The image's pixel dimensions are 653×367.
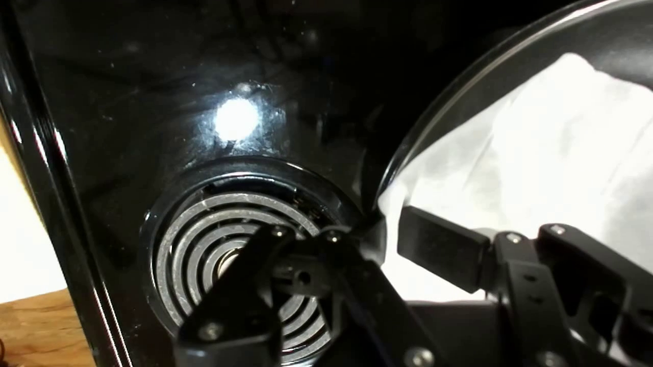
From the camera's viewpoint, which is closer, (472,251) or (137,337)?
(472,251)

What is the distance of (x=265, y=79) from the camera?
24.4 centimetres

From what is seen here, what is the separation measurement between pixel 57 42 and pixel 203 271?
0.602ft

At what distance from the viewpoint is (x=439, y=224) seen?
0.452 ft

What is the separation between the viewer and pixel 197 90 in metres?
0.249

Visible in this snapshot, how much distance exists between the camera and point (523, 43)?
0.161 meters

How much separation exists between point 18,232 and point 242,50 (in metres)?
0.360

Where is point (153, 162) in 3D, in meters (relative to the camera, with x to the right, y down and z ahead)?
(-0.125, -0.016, 0.266)

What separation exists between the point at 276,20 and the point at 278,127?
6.7cm

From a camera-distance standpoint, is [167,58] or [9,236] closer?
[167,58]

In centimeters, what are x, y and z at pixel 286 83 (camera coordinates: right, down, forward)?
(-2.8, -6.6, 24.4)

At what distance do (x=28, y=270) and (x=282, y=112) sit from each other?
383 mm

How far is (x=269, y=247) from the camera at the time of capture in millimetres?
117

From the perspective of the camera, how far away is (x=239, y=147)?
25.9 centimetres

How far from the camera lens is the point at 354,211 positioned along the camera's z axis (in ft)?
0.867

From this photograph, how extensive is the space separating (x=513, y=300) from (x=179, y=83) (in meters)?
0.235

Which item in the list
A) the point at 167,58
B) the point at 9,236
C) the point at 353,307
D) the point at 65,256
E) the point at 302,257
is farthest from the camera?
the point at 9,236

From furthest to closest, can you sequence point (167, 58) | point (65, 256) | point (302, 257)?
point (65, 256), point (167, 58), point (302, 257)

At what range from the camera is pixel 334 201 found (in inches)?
10.29

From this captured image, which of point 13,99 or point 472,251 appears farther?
point 13,99

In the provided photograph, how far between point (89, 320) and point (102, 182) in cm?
12.3

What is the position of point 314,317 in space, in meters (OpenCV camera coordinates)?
(-0.011, 0.105, 0.293)

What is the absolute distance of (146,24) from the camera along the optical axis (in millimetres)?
239
